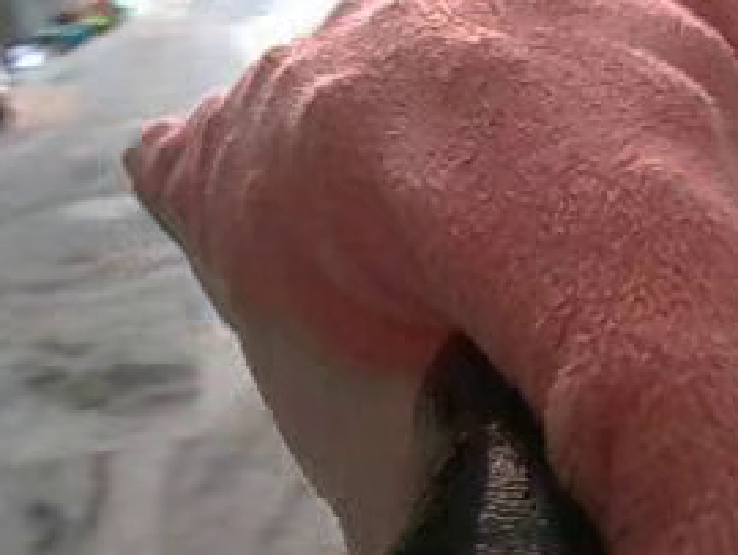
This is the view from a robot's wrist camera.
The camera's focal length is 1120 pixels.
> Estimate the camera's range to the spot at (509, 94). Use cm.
8.7
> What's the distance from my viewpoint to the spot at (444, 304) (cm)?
8.5
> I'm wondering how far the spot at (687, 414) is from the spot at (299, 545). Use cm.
91.1
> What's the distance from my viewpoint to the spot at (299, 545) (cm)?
94.3
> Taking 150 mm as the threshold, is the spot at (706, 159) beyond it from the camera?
No
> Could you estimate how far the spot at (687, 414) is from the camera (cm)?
6.1
